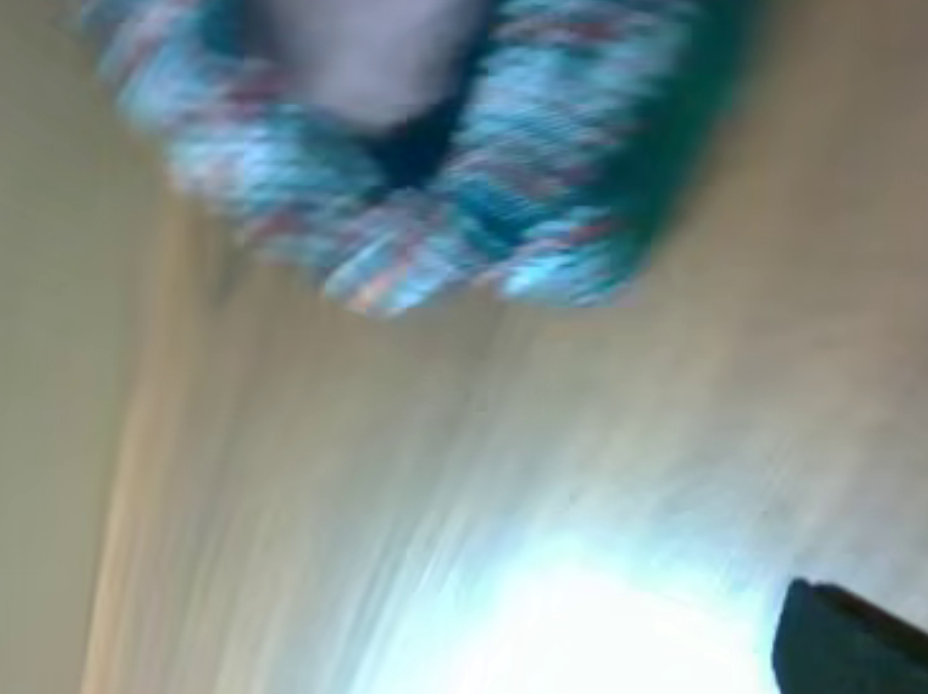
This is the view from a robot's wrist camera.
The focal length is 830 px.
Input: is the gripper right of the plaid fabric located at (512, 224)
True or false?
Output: false
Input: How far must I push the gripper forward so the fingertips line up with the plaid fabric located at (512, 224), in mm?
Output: Ignoring sideways offset, the plaid fabric located at (512, 224) is ahead of the fingertips along the tool axis by 200 mm.
